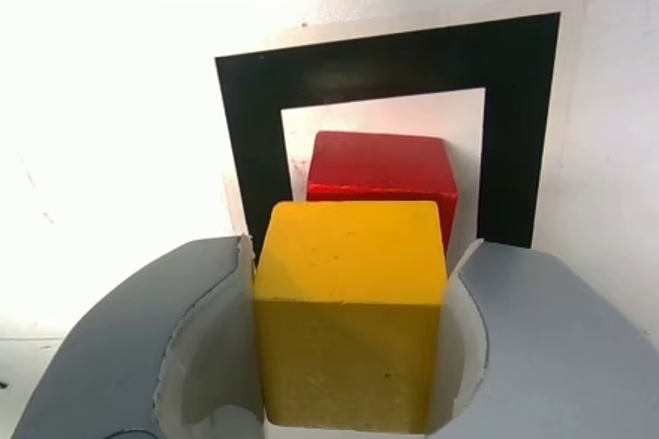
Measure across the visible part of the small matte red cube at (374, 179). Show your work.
Real size ≈ 4.0 cm
Opposite edges: (310, 167), (456, 196)
Size in pixels = √((456 − 310)² + (196 − 167)²) = 149 px
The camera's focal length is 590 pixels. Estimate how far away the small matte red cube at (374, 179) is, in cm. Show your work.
Depth = focal length × real size / size in pixels = 590 × 4.0 / 149 = 15.8 cm
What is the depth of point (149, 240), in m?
0.22
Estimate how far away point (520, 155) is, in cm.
18.1
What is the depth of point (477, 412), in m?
0.07
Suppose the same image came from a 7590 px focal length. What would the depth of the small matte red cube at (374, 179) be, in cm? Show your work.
Depth = focal length × real size / size in pixels = 7590 × 4.0 / 149 = 203.8 cm
